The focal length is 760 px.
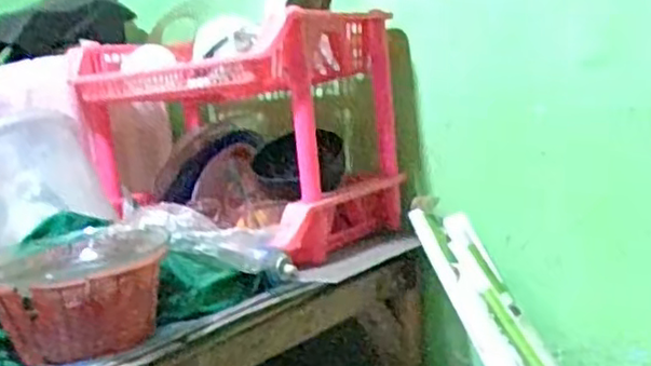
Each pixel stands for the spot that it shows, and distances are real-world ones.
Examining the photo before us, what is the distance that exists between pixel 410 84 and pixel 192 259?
52.2cm

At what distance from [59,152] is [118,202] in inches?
4.86

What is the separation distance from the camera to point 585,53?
1089mm

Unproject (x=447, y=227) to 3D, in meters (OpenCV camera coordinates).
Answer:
(0.189, 0.069, 1.181)

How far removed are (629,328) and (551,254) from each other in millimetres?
155

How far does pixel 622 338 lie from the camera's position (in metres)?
1.14

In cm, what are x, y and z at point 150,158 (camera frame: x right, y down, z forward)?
(-32.3, -4.6, 139.2)

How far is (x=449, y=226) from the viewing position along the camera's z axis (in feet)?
3.90

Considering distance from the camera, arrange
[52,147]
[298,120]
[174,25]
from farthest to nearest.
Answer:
[174,25], [52,147], [298,120]

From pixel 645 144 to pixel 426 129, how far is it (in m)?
0.33

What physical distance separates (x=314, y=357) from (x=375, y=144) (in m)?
0.40

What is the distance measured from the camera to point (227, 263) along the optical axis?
927 mm

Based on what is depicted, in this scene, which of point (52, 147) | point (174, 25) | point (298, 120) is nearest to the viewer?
point (298, 120)

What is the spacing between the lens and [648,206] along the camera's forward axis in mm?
1089

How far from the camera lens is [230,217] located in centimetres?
121.8

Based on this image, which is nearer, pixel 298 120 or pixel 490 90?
pixel 298 120

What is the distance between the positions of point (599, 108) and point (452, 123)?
22.6cm

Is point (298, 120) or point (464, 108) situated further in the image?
point (464, 108)

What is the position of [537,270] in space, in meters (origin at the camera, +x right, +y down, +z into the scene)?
(0.332, 0.138, 1.199)

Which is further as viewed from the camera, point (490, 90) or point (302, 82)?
point (490, 90)

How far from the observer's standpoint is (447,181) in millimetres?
1245

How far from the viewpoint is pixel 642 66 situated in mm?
1047

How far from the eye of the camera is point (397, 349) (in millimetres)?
1229
